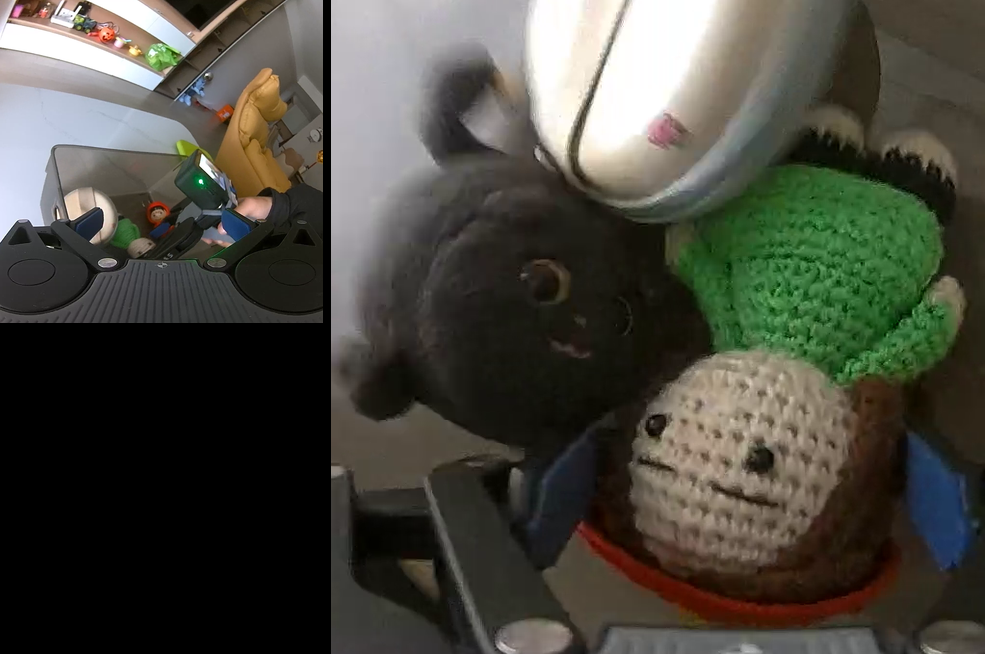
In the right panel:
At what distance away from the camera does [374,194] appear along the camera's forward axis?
11.31 inches

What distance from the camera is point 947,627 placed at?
0.191ft

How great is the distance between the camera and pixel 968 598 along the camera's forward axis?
0.207 ft

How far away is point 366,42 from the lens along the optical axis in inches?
11.18

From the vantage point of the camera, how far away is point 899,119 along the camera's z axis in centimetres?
21.9

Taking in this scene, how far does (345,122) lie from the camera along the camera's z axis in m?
0.291

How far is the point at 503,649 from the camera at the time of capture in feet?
0.192

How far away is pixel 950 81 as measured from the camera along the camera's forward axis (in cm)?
21.2
